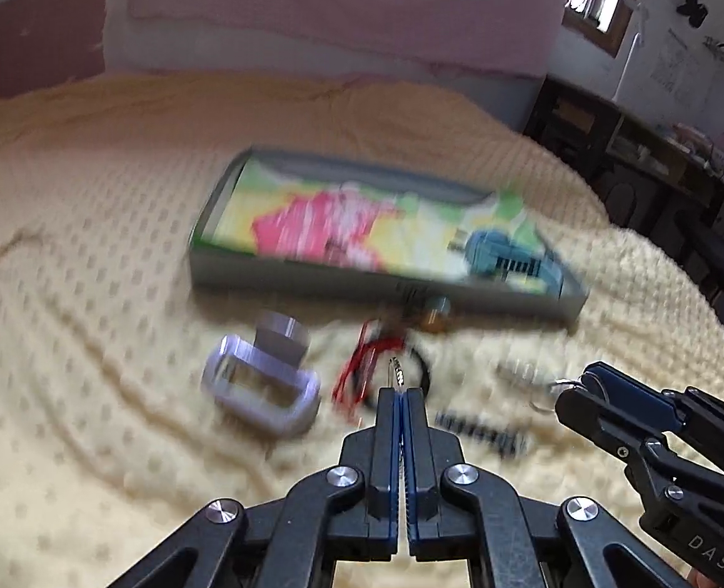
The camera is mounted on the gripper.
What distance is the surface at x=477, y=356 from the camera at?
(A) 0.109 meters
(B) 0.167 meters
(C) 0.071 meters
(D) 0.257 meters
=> (D)
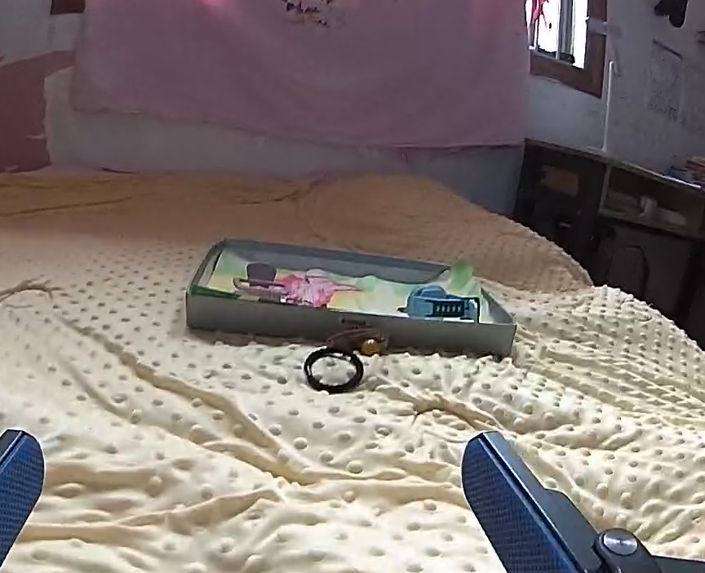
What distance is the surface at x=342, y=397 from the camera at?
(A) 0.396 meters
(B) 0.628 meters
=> (A)
